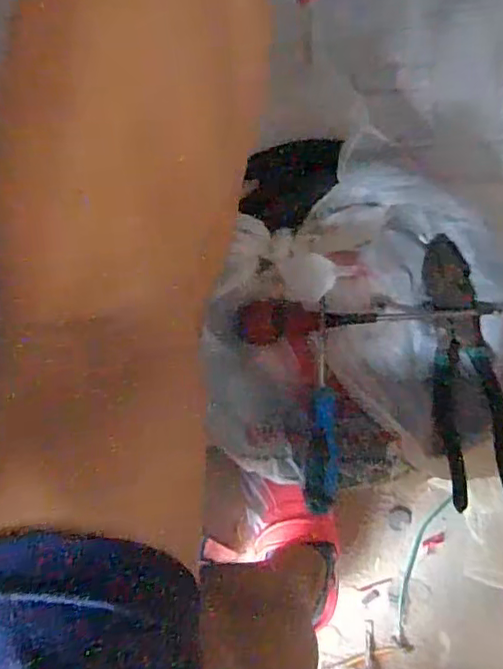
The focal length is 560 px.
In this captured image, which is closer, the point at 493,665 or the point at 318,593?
the point at 318,593

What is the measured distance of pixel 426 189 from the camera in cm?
48.3

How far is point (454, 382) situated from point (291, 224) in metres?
0.204

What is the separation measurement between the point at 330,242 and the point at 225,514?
36.8 centimetres

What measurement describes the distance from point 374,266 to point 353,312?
0.046 metres

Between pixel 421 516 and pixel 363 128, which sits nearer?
pixel 363 128

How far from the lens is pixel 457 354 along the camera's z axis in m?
0.491

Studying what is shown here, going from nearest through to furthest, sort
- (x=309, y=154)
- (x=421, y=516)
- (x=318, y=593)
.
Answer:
(x=309, y=154), (x=318, y=593), (x=421, y=516)

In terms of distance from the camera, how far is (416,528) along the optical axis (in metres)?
0.657

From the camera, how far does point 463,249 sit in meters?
0.485

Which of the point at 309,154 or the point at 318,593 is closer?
the point at 309,154

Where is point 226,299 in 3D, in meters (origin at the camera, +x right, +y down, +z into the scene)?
(-0.022, -0.032, 0.509)

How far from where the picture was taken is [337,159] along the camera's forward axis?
19.13 inches

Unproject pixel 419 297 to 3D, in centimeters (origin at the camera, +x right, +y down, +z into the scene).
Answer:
(15.3, -3.4, 50.1)

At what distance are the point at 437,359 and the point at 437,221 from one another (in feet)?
0.406

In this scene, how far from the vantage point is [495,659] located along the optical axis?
0.676 meters

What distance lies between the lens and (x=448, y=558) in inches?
25.43

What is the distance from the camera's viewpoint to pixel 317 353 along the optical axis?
0.512 metres

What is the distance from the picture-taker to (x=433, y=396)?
49.5cm

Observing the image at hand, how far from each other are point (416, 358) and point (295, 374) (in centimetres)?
11.1

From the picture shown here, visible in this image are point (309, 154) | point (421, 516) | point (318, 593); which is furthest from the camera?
point (421, 516)

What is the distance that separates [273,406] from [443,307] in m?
0.178

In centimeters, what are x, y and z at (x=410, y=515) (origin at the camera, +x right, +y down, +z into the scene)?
(19.1, 21.7, 65.9)
